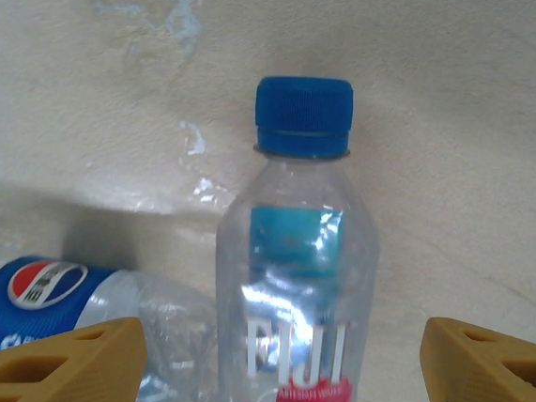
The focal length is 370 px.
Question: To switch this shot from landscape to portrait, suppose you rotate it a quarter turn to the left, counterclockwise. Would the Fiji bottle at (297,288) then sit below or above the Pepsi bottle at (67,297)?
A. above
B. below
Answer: A.

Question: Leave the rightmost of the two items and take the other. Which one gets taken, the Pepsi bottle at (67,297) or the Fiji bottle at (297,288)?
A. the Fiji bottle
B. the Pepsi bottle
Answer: B.

